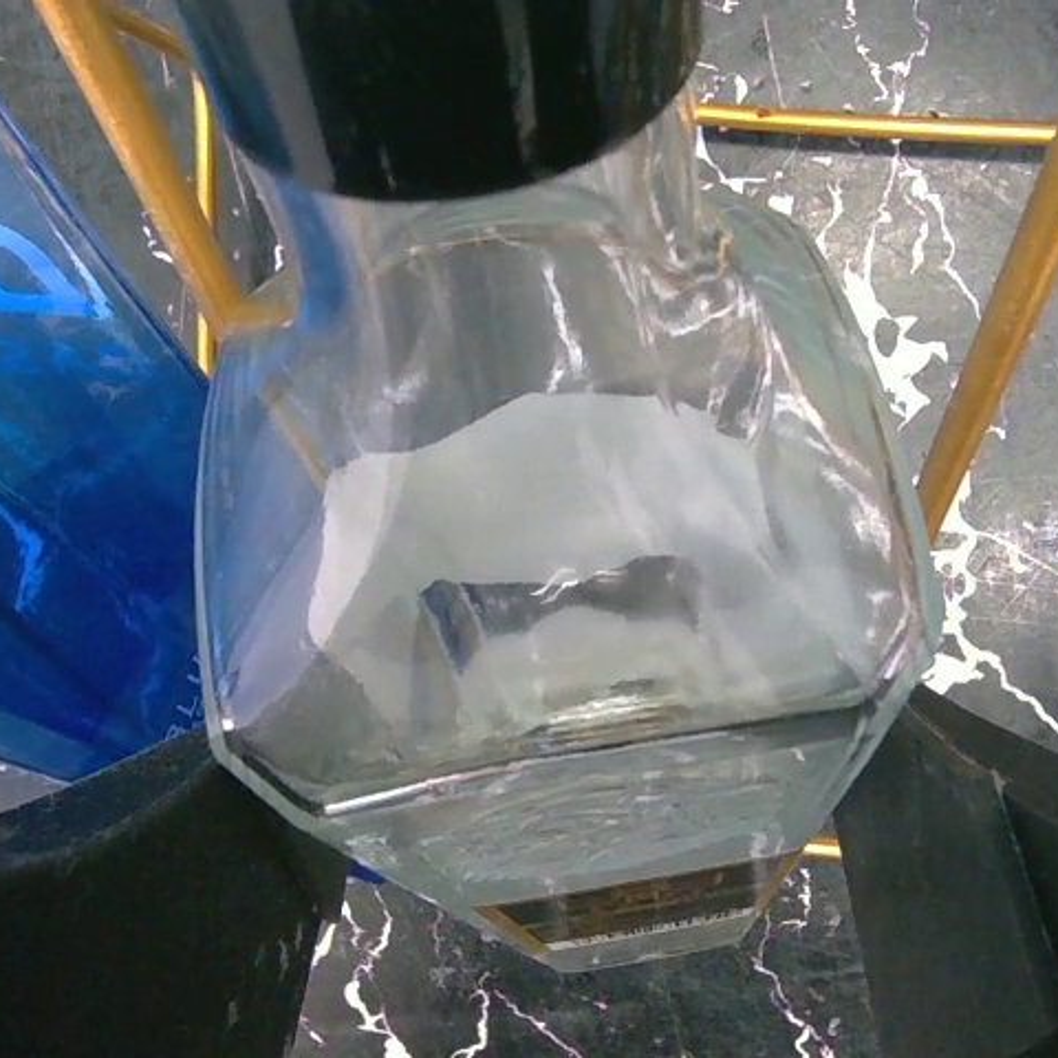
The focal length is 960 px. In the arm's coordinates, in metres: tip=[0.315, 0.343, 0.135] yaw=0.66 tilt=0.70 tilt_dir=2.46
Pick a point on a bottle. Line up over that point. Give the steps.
Bottle: at (574, 607)
Going straight down, the gripper lands at: (561, 651)
Offset right in the picture ≈ 0.015 m
Offset up in the picture ≈ 0.025 m
Picture right, in the arm's axes = (cos(yaw), sin(yaw)) = (cos(0.66), sin(0.66)) = (0.790, 0.613)
Picture up, in the arm's axes = (-sin(yaw), cos(yaw)) = (-0.613, 0.790)
Move = offset right × picture right + offset up × picture up = 0.015 × (0.790, 0.613) + 0.025 × (-0.613, 0.790) = (-0.003, 0.029) m
New position = tip + move = (0.315, 0.343) + (-0.003, 0.029) = (0.312, 0.372) m
Distance to move = √((-0.003)² + 0.029²) = 0.029 m
Lined up before the move (within 0.02 m)? 0.029 ≥ 0.02, so no
